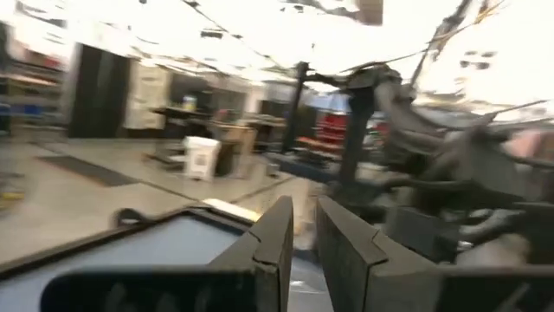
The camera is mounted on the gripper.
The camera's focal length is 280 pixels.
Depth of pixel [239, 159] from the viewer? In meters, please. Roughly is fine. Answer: 5.24
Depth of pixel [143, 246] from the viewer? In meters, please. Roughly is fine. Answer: 0.54
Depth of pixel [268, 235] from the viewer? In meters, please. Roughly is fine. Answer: 0.07
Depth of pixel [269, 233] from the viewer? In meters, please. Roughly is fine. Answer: 0.07
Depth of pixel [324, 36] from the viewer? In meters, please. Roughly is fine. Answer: 4.14
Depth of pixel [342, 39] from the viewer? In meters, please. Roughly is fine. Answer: 4.14
